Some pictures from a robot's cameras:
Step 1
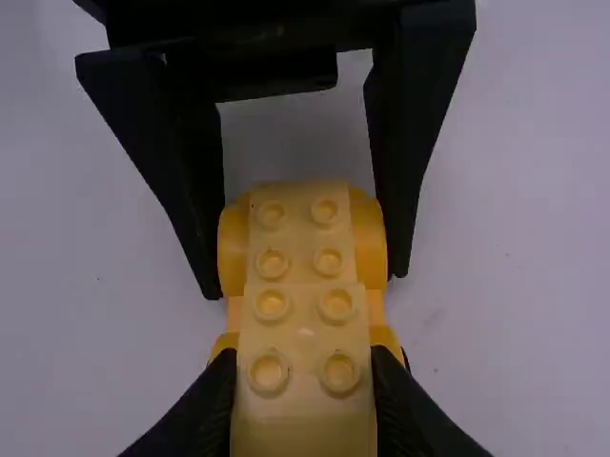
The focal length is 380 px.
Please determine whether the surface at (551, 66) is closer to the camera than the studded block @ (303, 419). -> No
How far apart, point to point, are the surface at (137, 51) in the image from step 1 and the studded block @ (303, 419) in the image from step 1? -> Roughly 9.3 centimeters
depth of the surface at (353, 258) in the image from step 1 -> Roughly 10.7 centimeters
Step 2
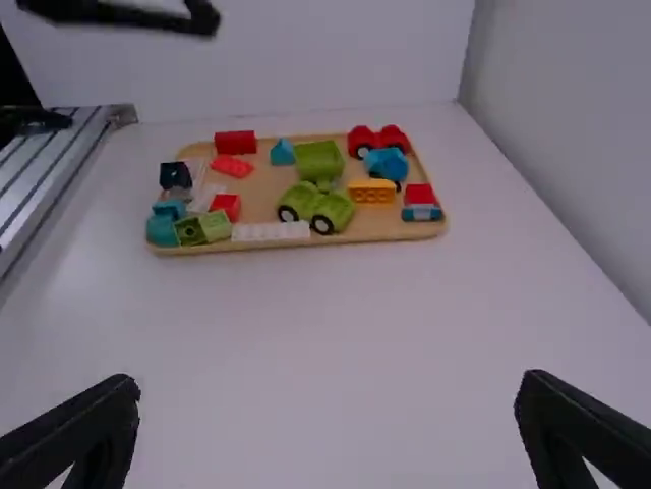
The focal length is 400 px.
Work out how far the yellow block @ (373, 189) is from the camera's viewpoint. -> Roughly 52.6 centimeters
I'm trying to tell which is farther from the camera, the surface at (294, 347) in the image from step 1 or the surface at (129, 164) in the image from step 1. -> The surface at (129, 164) in the image from step 1
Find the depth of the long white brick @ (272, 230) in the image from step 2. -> Roughly 49.0 centimeters
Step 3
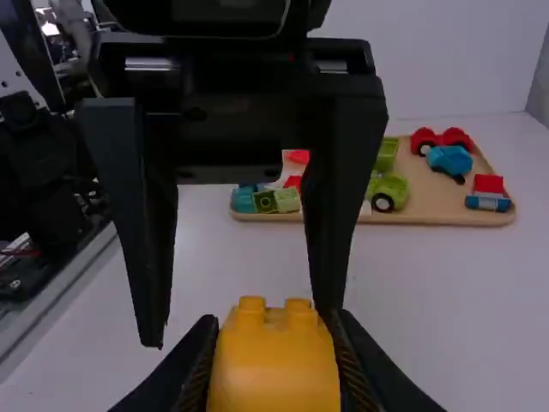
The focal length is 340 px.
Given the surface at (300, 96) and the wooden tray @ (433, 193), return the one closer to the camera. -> The surface at (300, 96)
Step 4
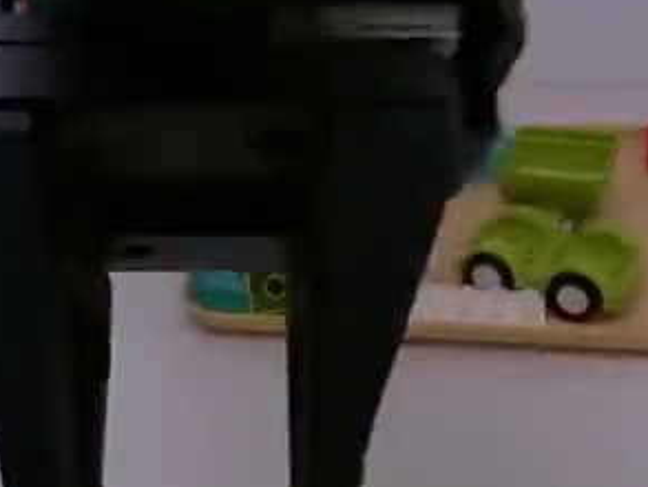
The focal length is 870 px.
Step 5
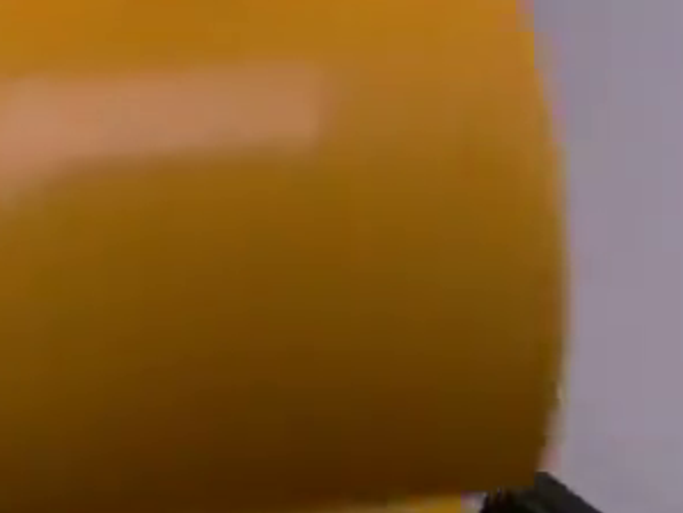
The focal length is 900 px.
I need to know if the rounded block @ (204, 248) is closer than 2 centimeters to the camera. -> No
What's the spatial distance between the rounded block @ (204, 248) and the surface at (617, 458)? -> Roughly 8.6 centimeters
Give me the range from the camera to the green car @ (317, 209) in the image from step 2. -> Roughly 49.2 centimeters
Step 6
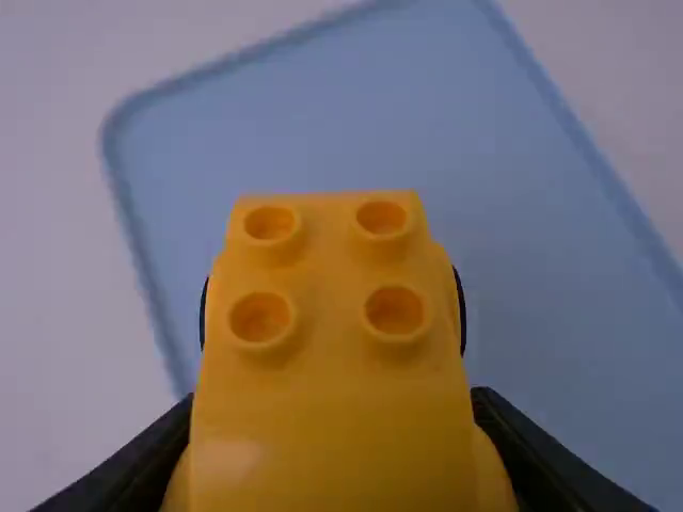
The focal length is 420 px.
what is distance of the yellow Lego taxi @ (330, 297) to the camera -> Roughly 8.0 centimeters
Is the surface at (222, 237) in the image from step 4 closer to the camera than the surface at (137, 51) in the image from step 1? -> No
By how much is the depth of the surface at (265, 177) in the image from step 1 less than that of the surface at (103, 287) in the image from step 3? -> 23.3 centimeters
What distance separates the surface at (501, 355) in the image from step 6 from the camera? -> Roughly 22.8 centimeters
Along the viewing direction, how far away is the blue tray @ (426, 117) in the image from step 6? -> Roughly 26.8 centimeters
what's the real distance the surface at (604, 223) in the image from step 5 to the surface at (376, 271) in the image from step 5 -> Roughly 9.9 centimeters
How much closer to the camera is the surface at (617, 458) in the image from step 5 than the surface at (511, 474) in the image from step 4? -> 25.2 centimeters
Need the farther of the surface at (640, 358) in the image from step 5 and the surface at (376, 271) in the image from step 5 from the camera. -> The surface at (640, 358) in the image from step 5
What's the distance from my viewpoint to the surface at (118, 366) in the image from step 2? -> Roughly 37.1 centimeters
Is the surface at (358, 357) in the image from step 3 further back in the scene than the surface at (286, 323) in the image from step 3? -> No
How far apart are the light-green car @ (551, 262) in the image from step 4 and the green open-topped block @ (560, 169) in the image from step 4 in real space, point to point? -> Roughly 8.5 centimeters
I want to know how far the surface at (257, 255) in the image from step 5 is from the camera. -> Roughly 4.6 centimeters
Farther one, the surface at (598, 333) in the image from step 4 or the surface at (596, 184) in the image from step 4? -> The surface at (596, 184) in the image from step 4
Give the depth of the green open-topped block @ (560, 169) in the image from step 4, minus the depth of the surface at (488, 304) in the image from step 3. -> 21.7 centimeters
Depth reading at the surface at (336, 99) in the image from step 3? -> Roughly 11.0 centimeters
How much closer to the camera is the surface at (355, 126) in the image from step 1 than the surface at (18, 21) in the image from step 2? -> 44.7 centimeters
